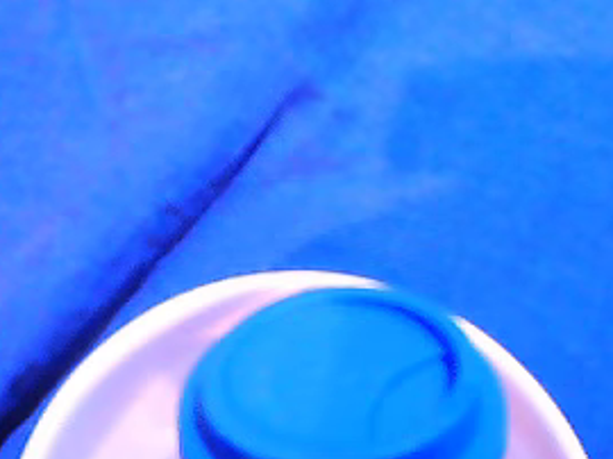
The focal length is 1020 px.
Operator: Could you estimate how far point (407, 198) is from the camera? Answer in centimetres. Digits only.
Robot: 25.4
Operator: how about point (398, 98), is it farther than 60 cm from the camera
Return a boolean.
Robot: false
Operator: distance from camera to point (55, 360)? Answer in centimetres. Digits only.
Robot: 21.3
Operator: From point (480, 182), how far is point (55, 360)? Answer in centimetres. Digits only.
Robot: 11.3
